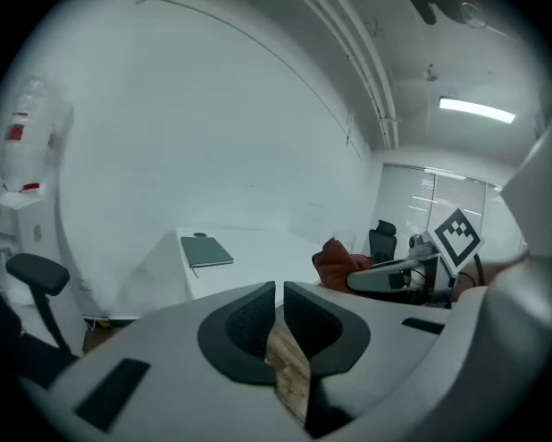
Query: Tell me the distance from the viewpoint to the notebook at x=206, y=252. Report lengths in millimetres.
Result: 480 millimetres.
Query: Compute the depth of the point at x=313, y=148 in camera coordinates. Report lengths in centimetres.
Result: 129.5 centimetres.
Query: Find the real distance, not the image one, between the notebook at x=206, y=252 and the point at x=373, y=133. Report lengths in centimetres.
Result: 411.5 centimetres.
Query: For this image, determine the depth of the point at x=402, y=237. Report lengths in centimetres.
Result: 244.1 centimetres.
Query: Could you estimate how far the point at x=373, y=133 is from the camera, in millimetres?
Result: 2574 millimetres.
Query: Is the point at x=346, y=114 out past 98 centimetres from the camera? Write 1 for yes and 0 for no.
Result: 1
